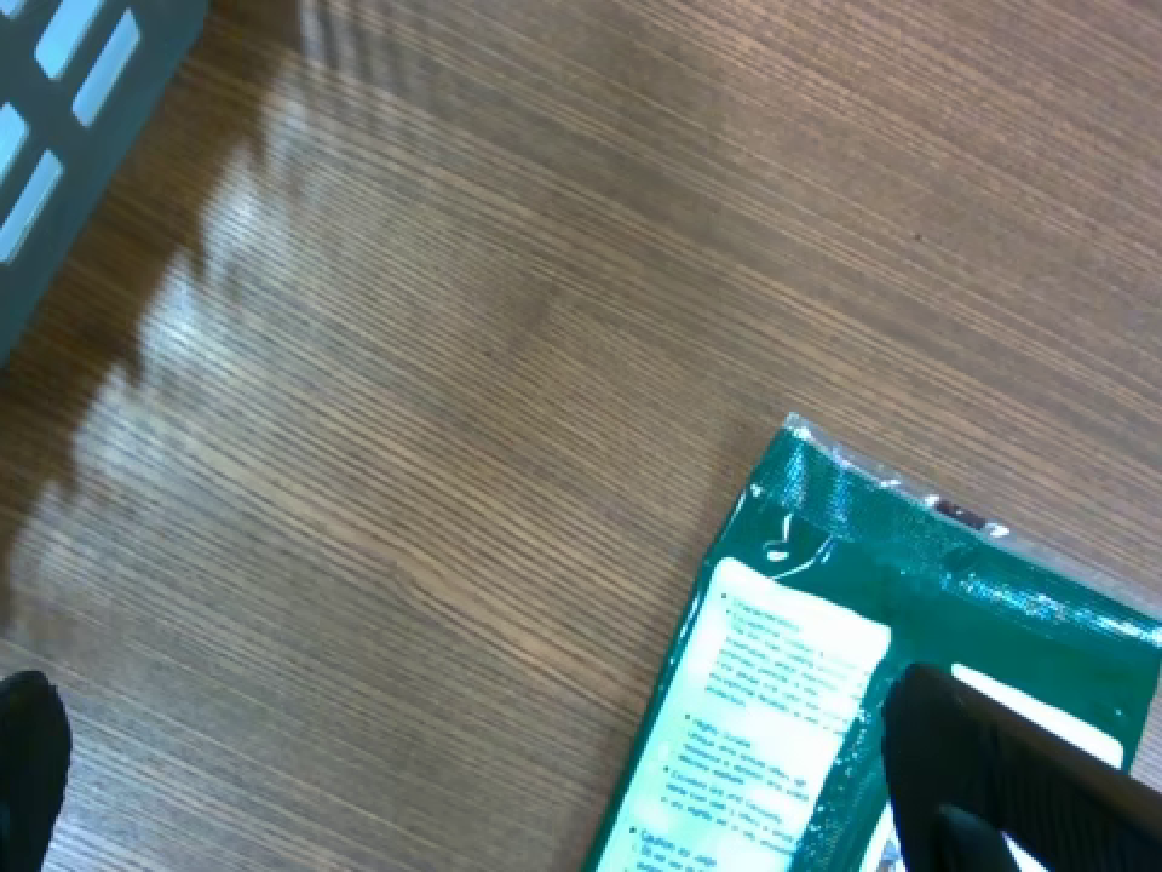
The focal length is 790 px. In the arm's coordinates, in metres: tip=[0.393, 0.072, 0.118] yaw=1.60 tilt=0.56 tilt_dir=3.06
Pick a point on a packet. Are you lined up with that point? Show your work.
Packet: pixel (865, 580)
Spot straight below the gripper: (438, 601)
Gap right in the image ≈ 0.124 m
Gap up in the image ≈ 0.007 m
Image right, in the arm's axes = (cos(yaw), sin(yaw)) = (cos(1.60), sin(1.60)) = (-0.029, 1.000)
Image up, in the arm's axes = (-sin(yaw), cos(yaw)) = (-1.000, -0.029)
Move = gap right × image right + gap up × image up = 0.124 × (-0.029, 1.000) + 0.007 × (-1.000, -0.029) = (-0.011, 0.124) m
Goal = tip + move = (0.393, 0.072) + (-0.011, 0.124) = (0.382, 0.196) m
Distance to move = √((-0.011)² + 0.124²) = 0.124 m
Lined up (within 0.02 m)? 0.124 ≥ 0.02, so no
